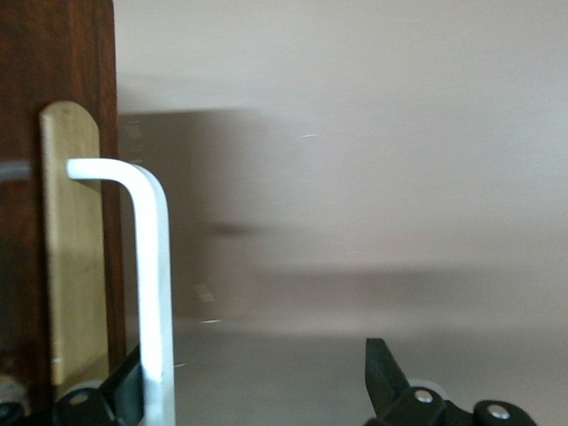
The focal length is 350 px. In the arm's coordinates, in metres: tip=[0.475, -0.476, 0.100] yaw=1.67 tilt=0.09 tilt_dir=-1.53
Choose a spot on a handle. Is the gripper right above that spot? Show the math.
Handle: pixel (152, 267)
Where the gripper would land: (286, 284)
Gap right in the picture: about -0.031 m
Gap up in the picture: about 0.049 m
Picture right, in the arm's axes = (cos(yaw), sin(yaw)) = (cos(1.67), sin(1.67)) = (-0.099, 0.995)
Picture up, in the arm's axes = (-sin(yaw), cos(yaw)) = (-0.995, -0.099)
Move = gap right * picture right + gap up * picture up = -0.031 * (-0.099, 0.995) + 0.049 * (-0.995, -0.099) = (-0.046, -0.036) m
New position = tip + move = (0.475, -0.476) + (-0.046, -0.036) = (0.429, -0.512) m
Distance to move = sqrt((-0.046)^2 + (-0.036)^2) = 0.058 m
Lined up (within 0.02 m)? 0.058 >= 0.02, so no
